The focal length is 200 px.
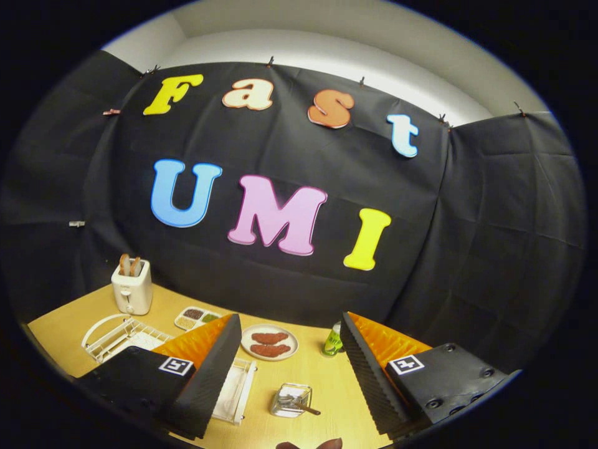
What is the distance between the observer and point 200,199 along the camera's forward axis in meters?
0.774

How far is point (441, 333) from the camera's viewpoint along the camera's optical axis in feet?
1.973

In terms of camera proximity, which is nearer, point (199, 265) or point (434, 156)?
point (199, 265)

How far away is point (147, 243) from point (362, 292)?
1.043 metres

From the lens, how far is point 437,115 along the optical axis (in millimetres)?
913

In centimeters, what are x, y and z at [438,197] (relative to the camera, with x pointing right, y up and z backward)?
(74.3, 17.0, -90.3)

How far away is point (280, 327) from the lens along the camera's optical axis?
2.182ft

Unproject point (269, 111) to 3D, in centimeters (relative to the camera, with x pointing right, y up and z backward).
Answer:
(-13.1, 58.9, -79.3)

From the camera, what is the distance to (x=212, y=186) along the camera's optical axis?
0.780m

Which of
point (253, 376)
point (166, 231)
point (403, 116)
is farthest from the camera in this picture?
point (403, 116)

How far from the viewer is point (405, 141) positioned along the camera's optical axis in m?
0.878

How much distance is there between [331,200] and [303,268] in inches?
13.72

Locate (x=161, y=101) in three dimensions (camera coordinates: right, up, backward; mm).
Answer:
(-736, 780, -714)

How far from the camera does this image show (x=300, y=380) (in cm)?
41.8

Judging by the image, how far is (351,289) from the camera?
0.874 metres

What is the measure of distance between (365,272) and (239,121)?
3.199ft

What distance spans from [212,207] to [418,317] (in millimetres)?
1108

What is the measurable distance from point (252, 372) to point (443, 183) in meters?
1.240

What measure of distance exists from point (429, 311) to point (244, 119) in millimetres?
1315

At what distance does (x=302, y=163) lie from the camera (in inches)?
32.54

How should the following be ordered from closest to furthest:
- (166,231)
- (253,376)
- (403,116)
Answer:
(253,376) → (166,231) → (403,116)

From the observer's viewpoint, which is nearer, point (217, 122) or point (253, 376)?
point (253, 376)
